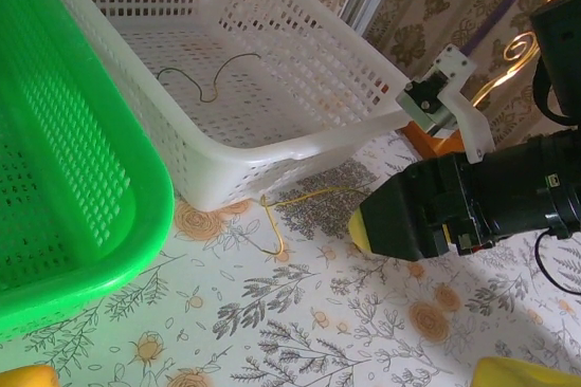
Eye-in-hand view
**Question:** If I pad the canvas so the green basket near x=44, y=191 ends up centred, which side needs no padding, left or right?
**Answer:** Right

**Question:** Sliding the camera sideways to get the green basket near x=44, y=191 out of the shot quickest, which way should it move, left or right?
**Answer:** Right

